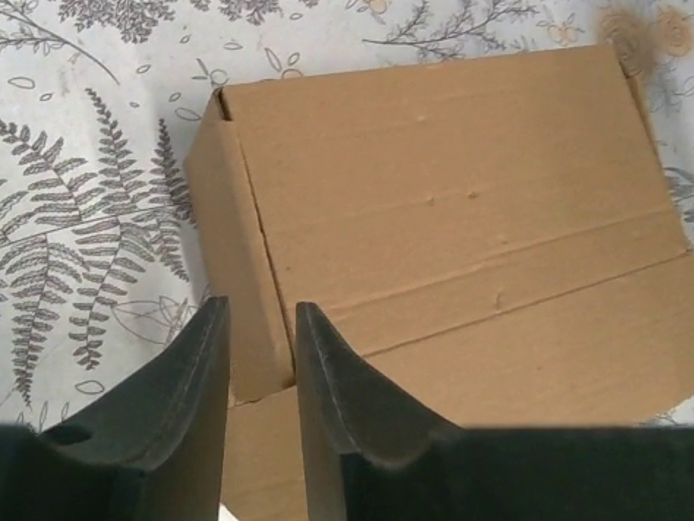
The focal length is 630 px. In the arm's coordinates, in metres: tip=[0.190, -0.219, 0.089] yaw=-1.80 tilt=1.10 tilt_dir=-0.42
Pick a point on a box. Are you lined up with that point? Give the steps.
Box: pixel (434, 196)
Where the gripper would land if lowered vertically: (187, 330)
Offset right in the image ≈ 0.069 m
Offset up in the image ≈ 0.043 m
Image right, in the arm's axes = (cos(yaw), sin(yaw)) = (cos(-1.80), sin(-1.80)) = (-0.227, -0.974)
Image up, in the arm's axes = (-sin(yaw), cos(yaw)) = (0.974, -0.227)
Move = offset right × image right + offset up × image up = 0.069 × (-0.227, -0.974) + 0.043 × (0.974, -0.227) = (0.026, -0.077) m
Target = tip + move = (0.190, -0.219) + (0.026, -0.077) = (0.216, -0.296) m
Length of the move = √(0.026² + (-0.077)²) = 0.081 m
Lined up (within 0.02 m)? 0.081 ≥ 0.02, so no
